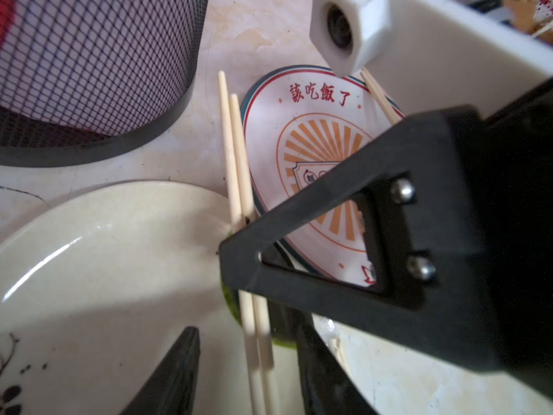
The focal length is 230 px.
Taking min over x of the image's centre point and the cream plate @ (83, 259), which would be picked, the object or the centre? the object
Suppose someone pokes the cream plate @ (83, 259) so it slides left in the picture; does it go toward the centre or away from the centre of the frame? away from the centre
